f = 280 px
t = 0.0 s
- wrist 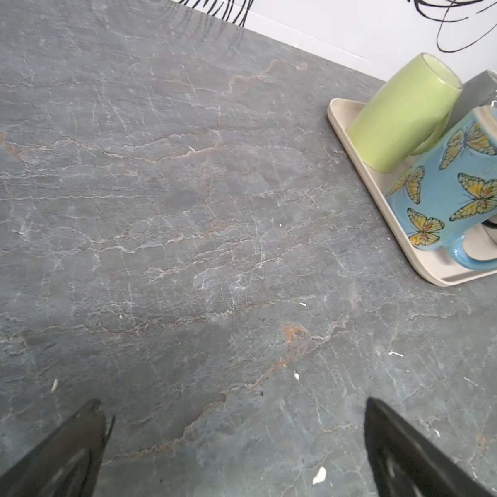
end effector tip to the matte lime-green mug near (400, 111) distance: 34.4 cm.
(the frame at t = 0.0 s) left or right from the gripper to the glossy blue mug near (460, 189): Right.
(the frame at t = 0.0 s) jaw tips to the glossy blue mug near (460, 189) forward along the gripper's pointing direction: 19.8 cm.
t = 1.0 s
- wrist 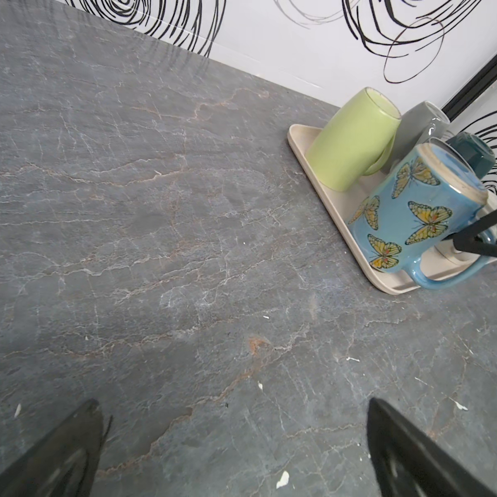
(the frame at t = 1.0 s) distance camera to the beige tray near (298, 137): 41.8 cm.
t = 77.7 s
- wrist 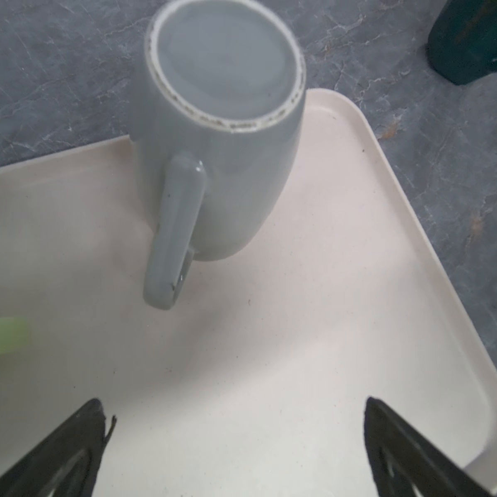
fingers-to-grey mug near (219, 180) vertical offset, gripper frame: Up 6.5 cm.
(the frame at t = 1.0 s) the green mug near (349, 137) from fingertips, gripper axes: Right 14.0 cm, then up 5.0 cm, then forward 30.5 cm.
